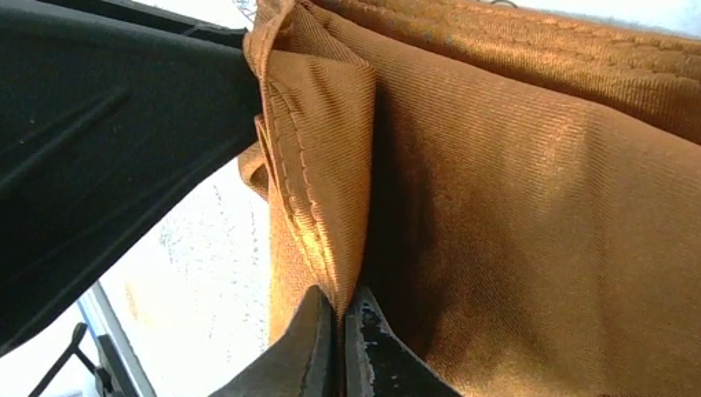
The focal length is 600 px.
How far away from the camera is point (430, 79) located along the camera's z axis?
128 mm

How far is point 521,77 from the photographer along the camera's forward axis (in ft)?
0.379

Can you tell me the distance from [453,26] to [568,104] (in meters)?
0.033

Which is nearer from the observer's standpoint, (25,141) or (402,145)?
(25,141)

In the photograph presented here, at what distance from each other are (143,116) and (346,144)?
4.2 centimetres

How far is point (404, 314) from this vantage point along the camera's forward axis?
148 millimetres

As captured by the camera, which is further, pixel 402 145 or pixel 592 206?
pixel 402 145

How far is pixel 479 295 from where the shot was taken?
0.425ft

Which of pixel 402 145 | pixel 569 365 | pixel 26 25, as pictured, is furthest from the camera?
pixel 402 145

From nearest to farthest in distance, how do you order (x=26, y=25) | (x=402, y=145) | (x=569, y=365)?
(x=26, y=25), (x=569, y=365), (x=402, y=145)

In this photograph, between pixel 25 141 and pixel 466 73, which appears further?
pixel 466 73

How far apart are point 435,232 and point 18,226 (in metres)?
0.085

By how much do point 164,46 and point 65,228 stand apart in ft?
0.128

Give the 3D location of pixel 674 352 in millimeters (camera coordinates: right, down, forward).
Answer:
(52, 25, 95)

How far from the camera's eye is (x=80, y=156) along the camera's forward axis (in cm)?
10.7

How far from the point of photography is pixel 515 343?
0.405 ft

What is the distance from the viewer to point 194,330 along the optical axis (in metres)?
0.324

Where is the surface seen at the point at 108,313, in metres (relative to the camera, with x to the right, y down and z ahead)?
(-0.219, 0.104, 0.530)

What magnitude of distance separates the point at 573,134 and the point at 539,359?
0.046 metres

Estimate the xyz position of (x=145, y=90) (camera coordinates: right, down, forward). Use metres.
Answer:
(-0.037, -0.019, 0.108)

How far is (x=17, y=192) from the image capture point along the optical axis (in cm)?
10.3

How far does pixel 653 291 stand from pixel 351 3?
96 mm

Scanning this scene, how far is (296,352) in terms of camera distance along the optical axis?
3.87 inches
